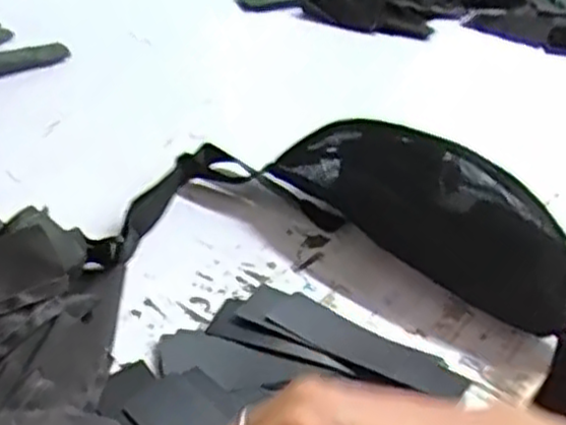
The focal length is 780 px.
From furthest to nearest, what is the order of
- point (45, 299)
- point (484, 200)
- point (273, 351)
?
point (484, 200), point (273, 351), point (45, 299)

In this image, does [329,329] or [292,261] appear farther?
[292,261]

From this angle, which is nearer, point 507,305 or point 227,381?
point 227,381

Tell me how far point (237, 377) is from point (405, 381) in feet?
0.39

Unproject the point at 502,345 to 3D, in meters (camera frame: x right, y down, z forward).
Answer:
(0.165, 0.100, 0.591)

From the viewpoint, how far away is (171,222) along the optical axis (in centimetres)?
68.0

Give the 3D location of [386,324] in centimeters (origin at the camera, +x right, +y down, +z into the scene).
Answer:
(7.9, 8.6, 60.0)

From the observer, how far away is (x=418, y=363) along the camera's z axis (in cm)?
56.6

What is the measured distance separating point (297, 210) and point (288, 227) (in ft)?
0.07

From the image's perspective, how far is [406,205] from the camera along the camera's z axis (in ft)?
2.21

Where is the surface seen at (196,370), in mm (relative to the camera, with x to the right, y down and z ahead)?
(-59, 108, 532)

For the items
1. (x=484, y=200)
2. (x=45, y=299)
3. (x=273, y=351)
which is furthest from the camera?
(x=484, y=200)

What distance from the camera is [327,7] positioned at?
1082 mm

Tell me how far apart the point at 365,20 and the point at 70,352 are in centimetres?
68.3

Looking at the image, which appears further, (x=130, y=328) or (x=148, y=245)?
(x=148, y=245)

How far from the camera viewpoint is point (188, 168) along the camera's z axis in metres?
0.73

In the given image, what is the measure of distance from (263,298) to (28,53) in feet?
1.50

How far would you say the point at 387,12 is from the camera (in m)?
1.04

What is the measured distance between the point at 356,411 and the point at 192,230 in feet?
1.25

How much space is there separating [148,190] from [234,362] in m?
0.21

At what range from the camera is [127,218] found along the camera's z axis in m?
0.65

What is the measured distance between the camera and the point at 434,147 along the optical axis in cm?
64.7

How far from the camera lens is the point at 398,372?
1.809ft
